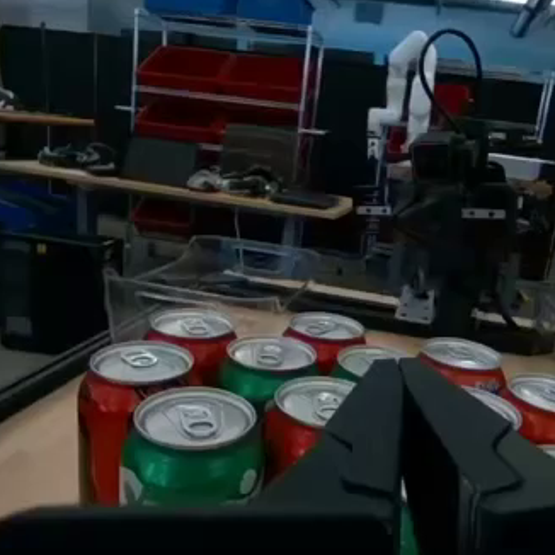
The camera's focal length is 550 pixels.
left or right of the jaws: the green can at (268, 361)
Left

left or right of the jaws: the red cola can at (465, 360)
Right

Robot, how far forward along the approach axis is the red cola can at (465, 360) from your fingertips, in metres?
0.229 m

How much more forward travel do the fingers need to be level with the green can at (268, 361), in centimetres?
19.4 cm

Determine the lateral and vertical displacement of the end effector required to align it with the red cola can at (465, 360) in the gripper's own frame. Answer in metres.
0.070 m to the right / 0.113 m down

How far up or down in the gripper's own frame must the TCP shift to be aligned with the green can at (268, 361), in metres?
0.096 m down

